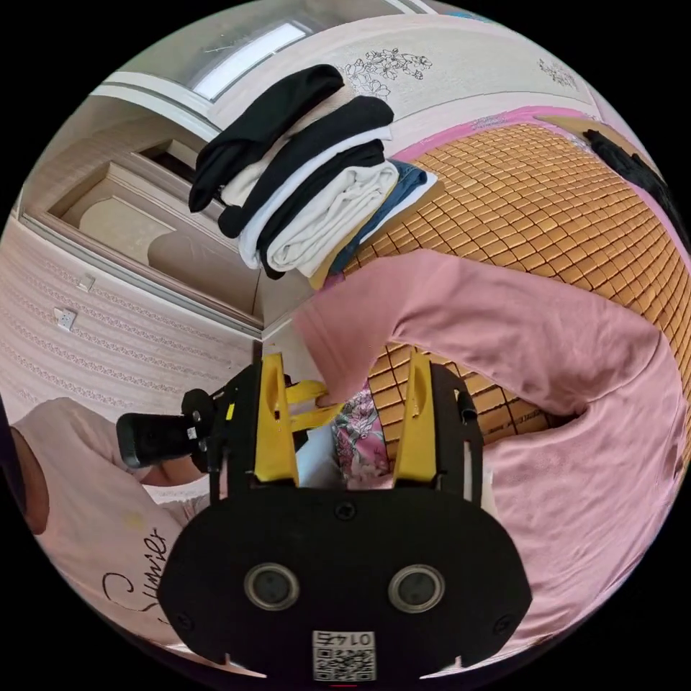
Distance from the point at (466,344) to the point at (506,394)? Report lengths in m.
approximately 0.080 metres
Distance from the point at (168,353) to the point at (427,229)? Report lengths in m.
approximately 1.226 metres
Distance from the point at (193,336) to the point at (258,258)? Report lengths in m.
approximately 0.959 metres
